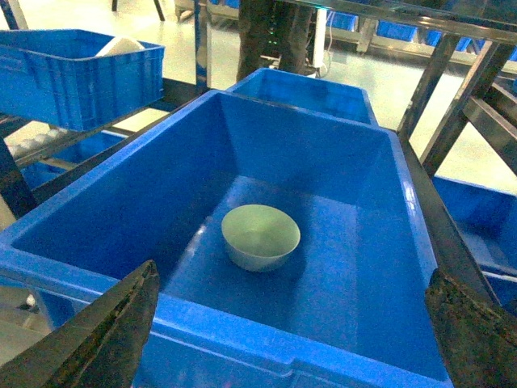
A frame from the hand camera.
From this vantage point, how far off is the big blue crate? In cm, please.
roughly 45.8 centimetres

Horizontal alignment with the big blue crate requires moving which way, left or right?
right

